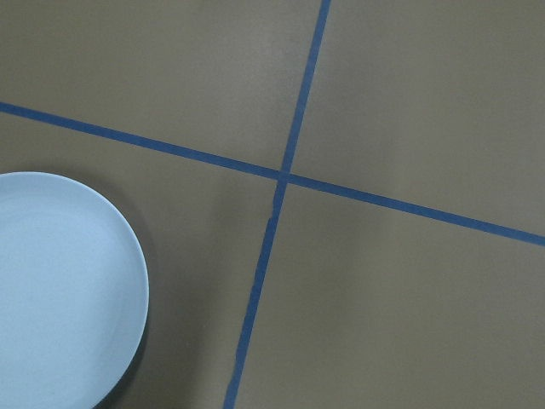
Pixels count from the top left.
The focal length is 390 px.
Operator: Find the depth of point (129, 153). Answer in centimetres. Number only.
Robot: 40.4
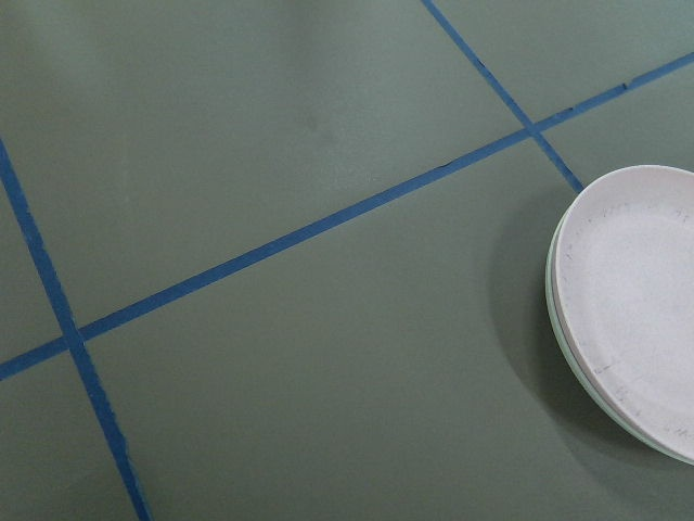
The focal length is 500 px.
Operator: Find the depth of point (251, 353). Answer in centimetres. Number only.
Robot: 33.6
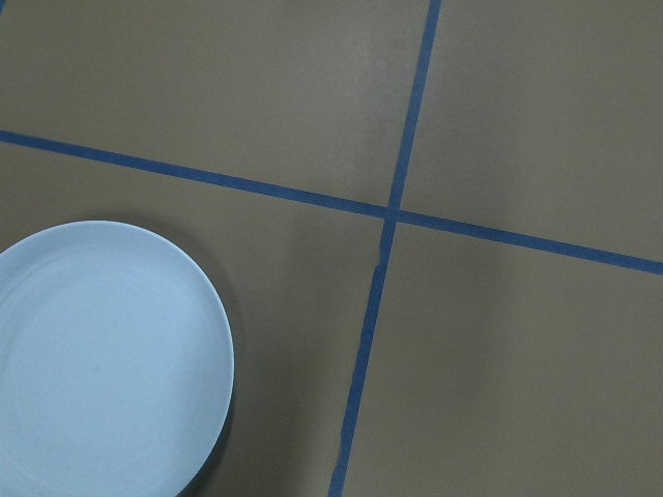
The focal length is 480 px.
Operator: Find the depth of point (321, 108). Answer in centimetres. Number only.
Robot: 42.6
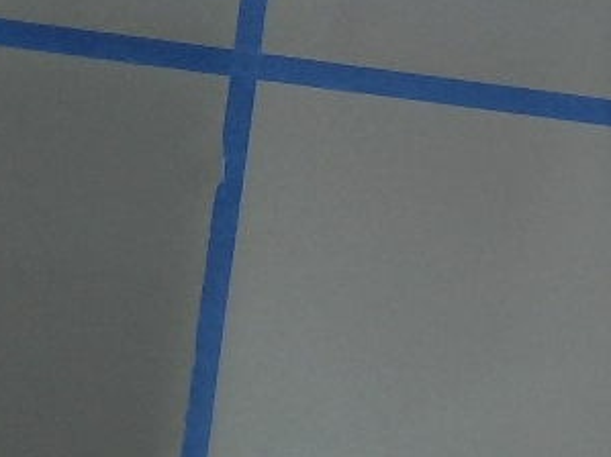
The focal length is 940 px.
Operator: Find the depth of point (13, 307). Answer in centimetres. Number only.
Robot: 36.3
